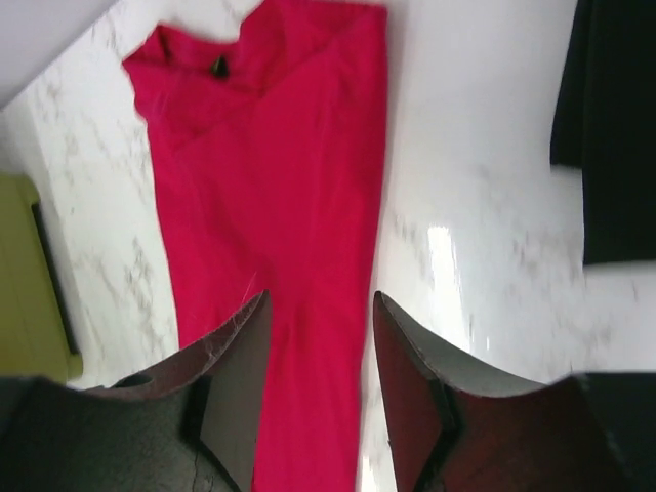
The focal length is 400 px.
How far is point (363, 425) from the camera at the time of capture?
0.30 meters

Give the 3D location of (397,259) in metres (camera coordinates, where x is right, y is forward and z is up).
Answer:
(0.045, 0.252, -0.008)

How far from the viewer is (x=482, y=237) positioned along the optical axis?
218 mm

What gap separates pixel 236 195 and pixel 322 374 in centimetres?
15.2

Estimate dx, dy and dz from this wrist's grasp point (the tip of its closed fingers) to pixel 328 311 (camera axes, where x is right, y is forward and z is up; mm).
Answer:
(4, 135, -25)

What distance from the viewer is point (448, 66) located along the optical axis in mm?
210

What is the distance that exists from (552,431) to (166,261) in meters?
0.42

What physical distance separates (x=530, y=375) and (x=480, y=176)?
0.11 meters

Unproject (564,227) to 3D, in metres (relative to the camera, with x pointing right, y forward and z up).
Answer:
(0.116, 0.194, 0.010)

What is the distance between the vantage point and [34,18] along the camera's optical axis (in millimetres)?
383

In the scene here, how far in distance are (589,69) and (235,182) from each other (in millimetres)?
232

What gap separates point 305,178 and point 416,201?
0.255 ft

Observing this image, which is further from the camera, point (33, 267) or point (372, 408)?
point (33, 267)

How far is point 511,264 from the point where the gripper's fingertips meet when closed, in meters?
0.12

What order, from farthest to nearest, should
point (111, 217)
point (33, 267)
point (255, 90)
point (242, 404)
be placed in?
1. point (33, 267)
2. point (111, 217)
3. point (255, 90)
4. point (242, 404)

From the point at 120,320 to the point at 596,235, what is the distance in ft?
1.68

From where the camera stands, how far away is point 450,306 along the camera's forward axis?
238 millimetres

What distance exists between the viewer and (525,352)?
21.7cm

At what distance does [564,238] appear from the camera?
0.20 m

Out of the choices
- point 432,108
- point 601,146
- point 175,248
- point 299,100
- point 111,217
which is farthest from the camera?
point 111,217

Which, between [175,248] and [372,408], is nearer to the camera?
[372,408]

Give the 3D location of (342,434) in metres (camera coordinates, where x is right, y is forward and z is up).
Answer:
(0.013, 0.300, -0.141)

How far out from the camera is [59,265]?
0.59 m

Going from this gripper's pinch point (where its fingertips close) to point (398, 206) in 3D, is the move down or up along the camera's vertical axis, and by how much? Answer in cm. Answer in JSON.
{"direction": "up", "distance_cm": 4.5}

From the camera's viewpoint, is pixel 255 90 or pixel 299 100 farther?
pixel 255 90

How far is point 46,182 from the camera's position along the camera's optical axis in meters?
0.55

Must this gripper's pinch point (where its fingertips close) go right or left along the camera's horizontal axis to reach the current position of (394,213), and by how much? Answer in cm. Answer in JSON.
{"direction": "right", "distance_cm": 4.4}
